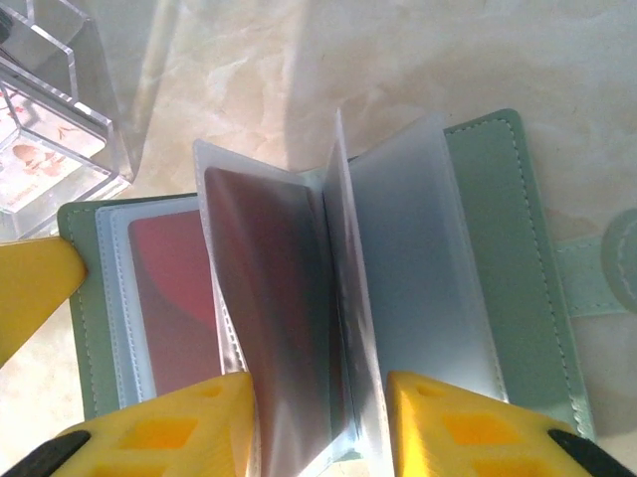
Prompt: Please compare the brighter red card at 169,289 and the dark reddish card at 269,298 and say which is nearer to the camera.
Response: dark reddish card

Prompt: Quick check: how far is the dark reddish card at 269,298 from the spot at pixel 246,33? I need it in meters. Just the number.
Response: 0.115

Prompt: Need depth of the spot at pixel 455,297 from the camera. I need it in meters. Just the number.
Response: 0.110

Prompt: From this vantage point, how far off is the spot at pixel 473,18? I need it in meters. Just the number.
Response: 0.120

